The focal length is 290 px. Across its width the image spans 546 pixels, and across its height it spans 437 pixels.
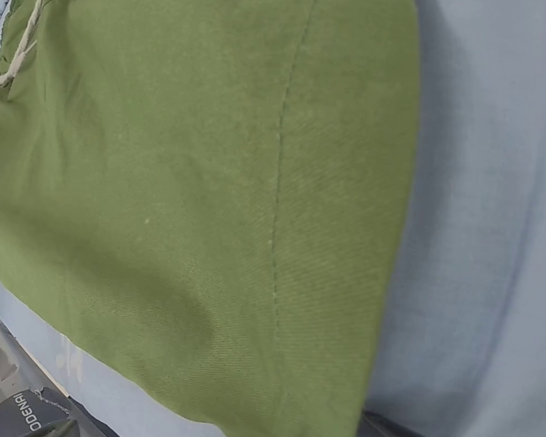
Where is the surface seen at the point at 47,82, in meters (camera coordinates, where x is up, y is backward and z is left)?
(0.101, -0.151, 0.143)

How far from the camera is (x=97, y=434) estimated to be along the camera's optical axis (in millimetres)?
142

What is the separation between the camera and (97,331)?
0.105 meters

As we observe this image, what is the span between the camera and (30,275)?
12.7 centimetres

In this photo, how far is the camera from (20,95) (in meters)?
0.182

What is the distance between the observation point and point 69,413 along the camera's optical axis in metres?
0.155

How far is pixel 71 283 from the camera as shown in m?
0.110

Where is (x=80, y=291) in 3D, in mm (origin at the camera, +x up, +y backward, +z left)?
(-30, -108, 86)

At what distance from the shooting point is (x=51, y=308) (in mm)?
118

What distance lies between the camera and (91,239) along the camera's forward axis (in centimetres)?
12.1

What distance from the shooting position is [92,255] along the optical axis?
11.6cm

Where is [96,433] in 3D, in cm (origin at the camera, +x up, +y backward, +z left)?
(-15.3, -14.3, 12.3)
